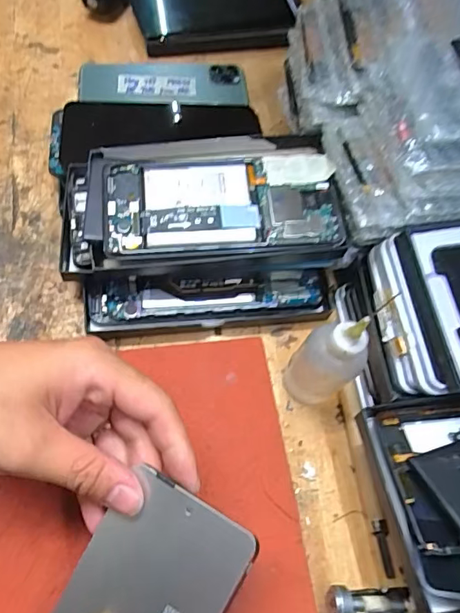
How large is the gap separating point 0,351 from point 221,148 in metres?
0.21

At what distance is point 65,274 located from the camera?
0.32 metres

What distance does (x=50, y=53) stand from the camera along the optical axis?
441mm

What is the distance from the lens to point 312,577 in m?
0.28

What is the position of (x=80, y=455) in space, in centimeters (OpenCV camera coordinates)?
(-7.2, 7.2, 22.1)

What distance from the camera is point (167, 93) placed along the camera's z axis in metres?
0.43

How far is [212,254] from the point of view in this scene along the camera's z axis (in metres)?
0.31

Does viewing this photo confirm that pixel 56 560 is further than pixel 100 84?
No

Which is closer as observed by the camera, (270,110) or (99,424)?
(99,424)

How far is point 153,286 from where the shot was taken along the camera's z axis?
1.100 feet

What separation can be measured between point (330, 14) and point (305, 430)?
0.28 meters

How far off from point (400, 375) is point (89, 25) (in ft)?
1.44

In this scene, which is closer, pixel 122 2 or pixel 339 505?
pixel 339 505

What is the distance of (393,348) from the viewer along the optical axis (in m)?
0.30

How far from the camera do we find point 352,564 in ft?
0.95

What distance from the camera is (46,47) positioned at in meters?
0.45

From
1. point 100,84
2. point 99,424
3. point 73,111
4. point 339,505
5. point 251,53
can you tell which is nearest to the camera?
point 99,424

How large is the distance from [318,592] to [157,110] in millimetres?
369

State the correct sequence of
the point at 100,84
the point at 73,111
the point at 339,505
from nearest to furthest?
the point at 339,505 < the point at 73,111 < the point at 100,84

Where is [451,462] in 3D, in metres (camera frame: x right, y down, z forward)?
(0.116, 0.082, 0.256)

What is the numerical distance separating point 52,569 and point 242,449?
131mm

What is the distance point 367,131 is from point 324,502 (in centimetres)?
23.8

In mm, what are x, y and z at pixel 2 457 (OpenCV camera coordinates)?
(-103, 68, 206)
